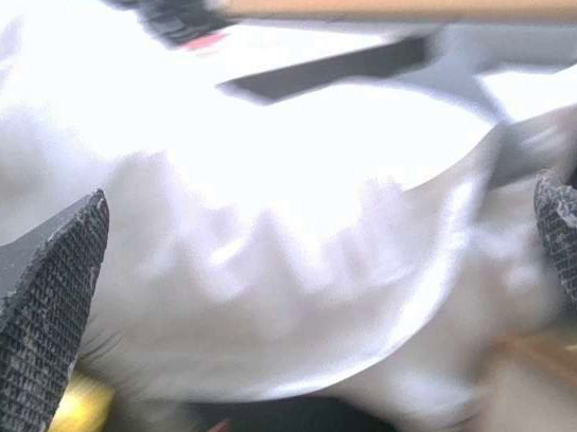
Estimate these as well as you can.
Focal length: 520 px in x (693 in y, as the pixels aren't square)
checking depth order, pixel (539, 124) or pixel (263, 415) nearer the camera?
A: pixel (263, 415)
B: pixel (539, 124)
A: pixel (263, 415)
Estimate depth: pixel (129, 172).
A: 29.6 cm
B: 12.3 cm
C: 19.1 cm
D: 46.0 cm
D: 46.0 cm
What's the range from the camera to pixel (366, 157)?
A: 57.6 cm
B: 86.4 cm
A: 57.6 cm
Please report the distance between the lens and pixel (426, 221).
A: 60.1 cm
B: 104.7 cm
A: 60.1 cm
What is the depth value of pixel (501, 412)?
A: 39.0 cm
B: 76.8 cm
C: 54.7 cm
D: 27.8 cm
B: 76.8 cm
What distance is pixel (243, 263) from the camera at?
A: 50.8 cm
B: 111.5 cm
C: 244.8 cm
A: 50.8 cm
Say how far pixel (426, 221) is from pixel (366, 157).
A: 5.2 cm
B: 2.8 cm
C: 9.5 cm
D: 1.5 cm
C: 9.5 cm
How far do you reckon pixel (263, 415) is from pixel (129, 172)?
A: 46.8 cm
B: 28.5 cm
B: 28.5 cm
